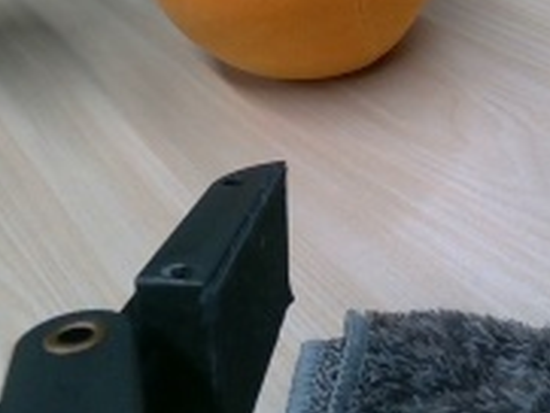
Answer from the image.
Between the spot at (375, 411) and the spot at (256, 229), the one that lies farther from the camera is the spot at (375, 411).
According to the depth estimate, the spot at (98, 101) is 330 mm from the camera.
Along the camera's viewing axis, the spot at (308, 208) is 242 mm out.
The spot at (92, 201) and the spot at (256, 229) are 200 mm apart.
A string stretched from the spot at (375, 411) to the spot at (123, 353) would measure 90 mm.
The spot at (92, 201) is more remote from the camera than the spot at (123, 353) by 208 mm.
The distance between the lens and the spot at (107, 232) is 261 mm.
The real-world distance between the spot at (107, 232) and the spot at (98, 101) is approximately 93 mm.
